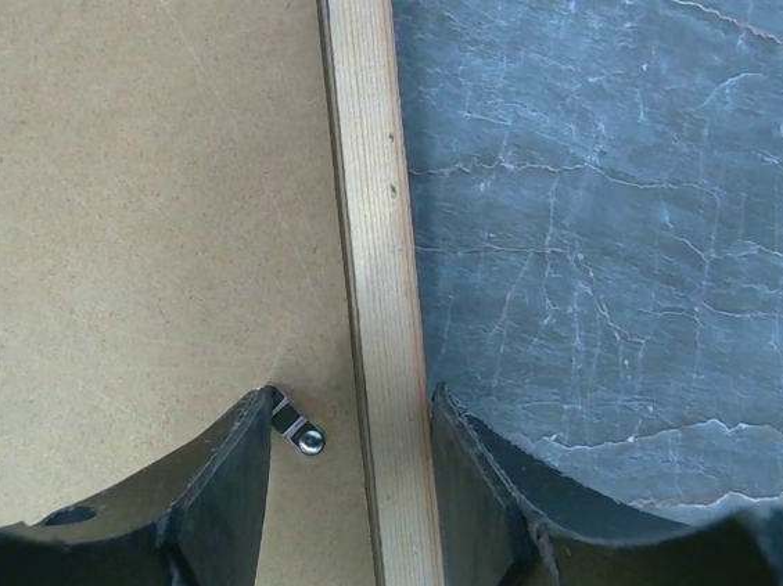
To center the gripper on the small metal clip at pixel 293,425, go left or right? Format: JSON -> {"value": "left"}
